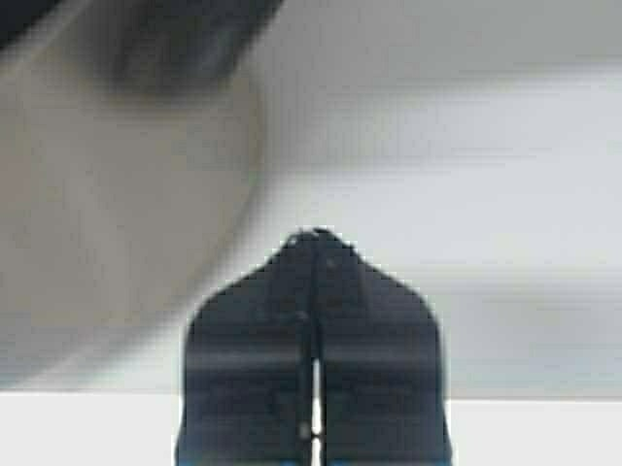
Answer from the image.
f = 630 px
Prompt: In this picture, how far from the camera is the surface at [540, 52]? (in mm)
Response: approximately 379 millimetres

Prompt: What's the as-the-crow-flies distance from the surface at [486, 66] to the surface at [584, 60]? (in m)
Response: approximately 0.058 metres

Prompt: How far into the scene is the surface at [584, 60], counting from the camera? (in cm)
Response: approximately 37.5 centimetres

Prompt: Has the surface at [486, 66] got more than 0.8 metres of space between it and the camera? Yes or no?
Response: no

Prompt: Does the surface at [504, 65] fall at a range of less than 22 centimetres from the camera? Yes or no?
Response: no

